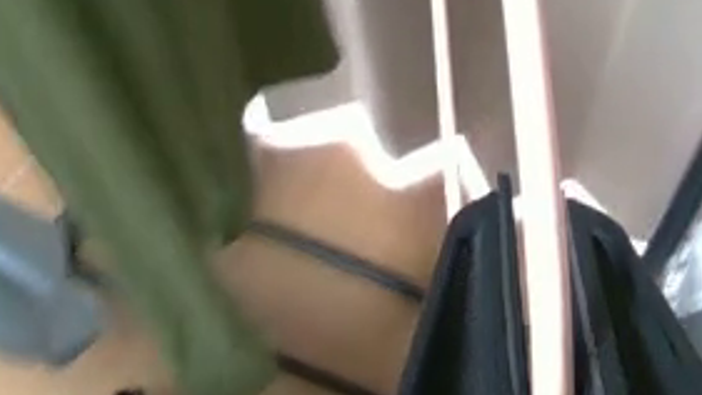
What's the distance from my viewpoint to point (313,348)?
Answer:
104.9 centimeters
What's the distance from my viewpoint to point (128,351)?
Answer:
109.2 centimeters
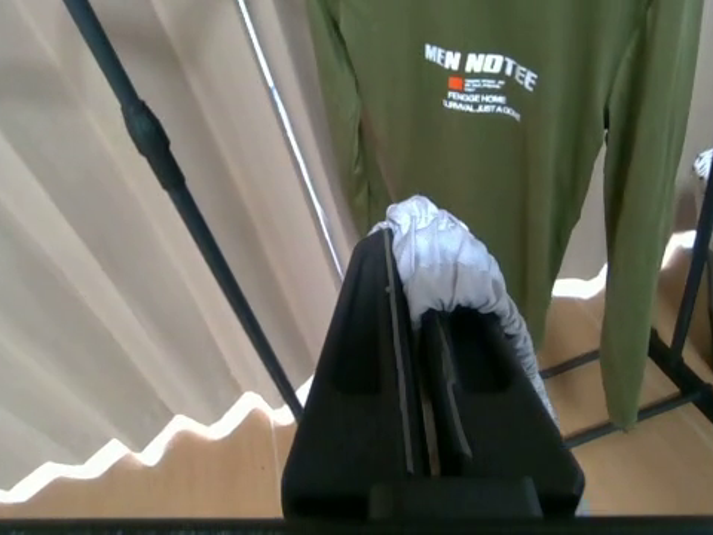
What's the distance from my viewpoint to point (632,470)?
Answer:
87.2 centimeters
What's the distance from my viewpoint to point (149,476)?
Answer:
110.4 centimeters
